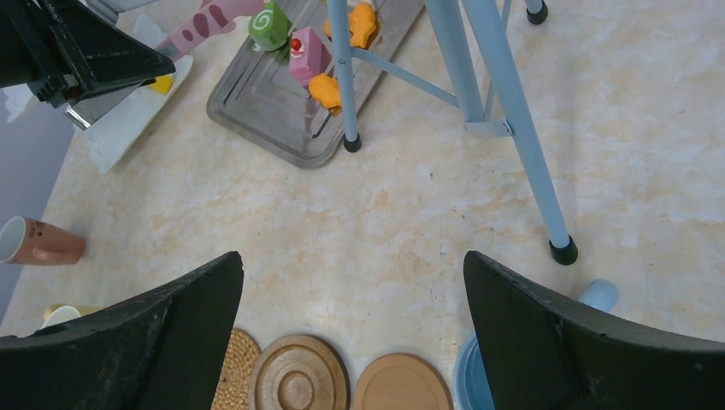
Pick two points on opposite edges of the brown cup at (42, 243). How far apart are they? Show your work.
Actual span ≈ 6.2 cm
Edge pixels: (41, 265), (43, 223)
Apparent span = √((43 − 41)² + (265 − 223)²) = 42 px
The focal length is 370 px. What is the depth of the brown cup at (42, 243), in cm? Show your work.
Distance from the camera = focal length × actual span / apparent span = 370 × 6.2 / 42 = 54.6 cm
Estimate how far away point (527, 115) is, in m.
0.21
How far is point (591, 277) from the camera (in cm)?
29.8
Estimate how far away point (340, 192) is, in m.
0.42
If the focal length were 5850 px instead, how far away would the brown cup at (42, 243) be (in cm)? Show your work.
Distance from the camera = focal length × actual span / apparent span = 5850 × 6.2 / 42 = 863.6 cm
